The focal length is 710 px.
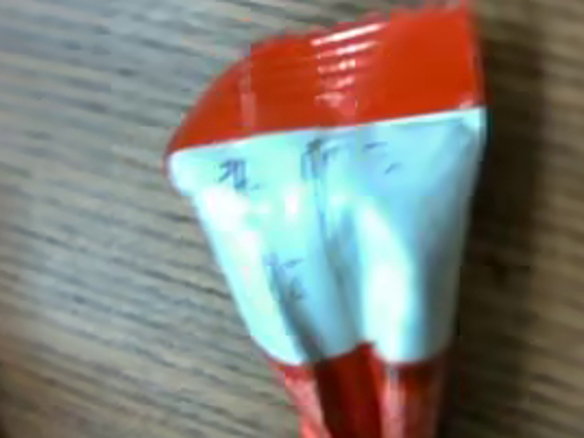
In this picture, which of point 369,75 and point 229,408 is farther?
point 229,408

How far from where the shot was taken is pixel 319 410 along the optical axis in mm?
78

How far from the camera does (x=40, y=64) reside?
97 mm

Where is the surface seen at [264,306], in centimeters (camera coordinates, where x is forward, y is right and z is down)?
(7.6, -0.3, 0.9)

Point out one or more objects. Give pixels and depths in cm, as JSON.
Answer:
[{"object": "red packet", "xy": [336, 229], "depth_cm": 7.1}]

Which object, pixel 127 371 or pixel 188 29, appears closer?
pixel 188 29

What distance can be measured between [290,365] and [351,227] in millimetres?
17

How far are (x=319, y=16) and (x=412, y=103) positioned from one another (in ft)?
0.063

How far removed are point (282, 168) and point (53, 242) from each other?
4.8cm

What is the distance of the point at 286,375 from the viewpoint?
7.9cm

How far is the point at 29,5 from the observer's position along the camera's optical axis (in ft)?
0.310

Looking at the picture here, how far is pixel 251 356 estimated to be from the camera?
3.90 inches

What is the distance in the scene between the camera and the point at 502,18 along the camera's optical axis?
0.073 metres

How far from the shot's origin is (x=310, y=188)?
71mm

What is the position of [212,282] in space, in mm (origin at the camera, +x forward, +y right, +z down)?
(98, -10, 9)

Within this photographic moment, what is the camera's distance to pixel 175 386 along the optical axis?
10.6cm

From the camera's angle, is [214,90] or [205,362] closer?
[214,90]
